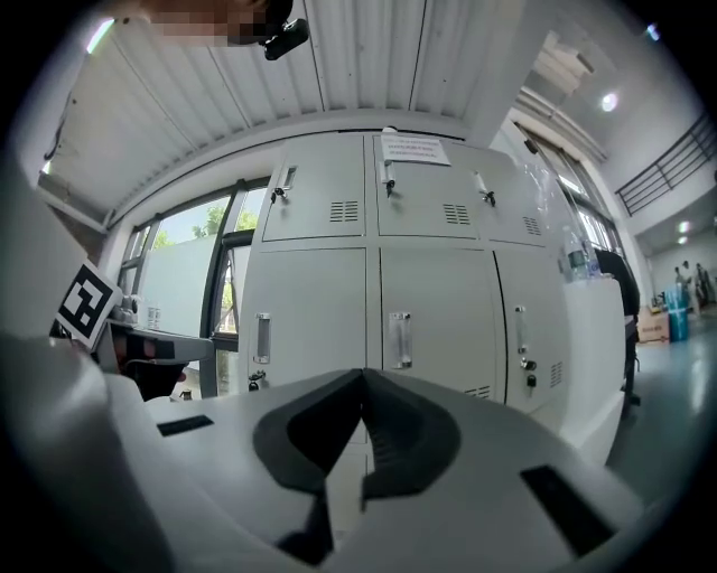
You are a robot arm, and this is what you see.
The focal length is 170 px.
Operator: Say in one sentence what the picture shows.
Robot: The picture shows a gripper in front of a set of pale grey metal lockers in a bright indoor space.
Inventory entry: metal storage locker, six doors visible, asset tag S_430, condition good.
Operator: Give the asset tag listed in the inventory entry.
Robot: S_430
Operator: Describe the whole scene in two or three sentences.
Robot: A fisheye view shows a bank of pale grey metal lockers with handles, vents and keys in some of the locks, standing beneath a white ribbed ceiling. Windows with greenery outside are on the left, and a bright room with a shiny floor and a railing higher up opens on the right. The dark-tipped jaws of a gripper fill the bottom of the view.
Operator: What's the distance from my viewpoint to the surface at 273,157? In inches, please. Digits only.
Robot: 46.1
Operator: which one closer to camera, the surface at 291,193 or the surface at 232,210?
Robot: surface at 291,193
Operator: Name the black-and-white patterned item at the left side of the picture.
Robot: It is a square black-and-white fiducial marker.
